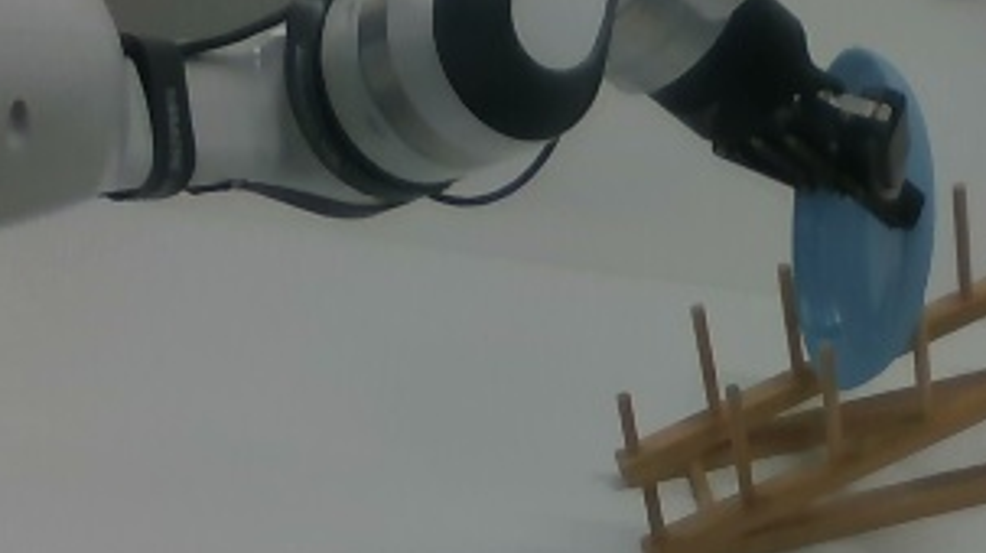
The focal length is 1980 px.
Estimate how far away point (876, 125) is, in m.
0.939
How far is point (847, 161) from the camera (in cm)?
98.6
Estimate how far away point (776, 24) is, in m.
0.927
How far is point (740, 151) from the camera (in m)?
1.020
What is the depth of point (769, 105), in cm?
93.2
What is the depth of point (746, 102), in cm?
92.7
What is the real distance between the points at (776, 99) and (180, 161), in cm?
28.1
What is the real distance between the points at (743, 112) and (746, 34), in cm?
3.8
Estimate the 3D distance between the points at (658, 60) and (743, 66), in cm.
4.5
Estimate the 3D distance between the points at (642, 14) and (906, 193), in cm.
20.3
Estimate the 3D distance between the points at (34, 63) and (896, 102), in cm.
44.2
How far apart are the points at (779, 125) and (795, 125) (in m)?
0.012
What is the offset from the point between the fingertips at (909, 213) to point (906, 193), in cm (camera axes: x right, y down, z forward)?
-0.4, -0.8, -2.3
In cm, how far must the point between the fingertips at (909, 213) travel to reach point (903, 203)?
2.5
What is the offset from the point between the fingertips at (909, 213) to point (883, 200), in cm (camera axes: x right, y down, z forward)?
-1.6, -0.5, -2.4
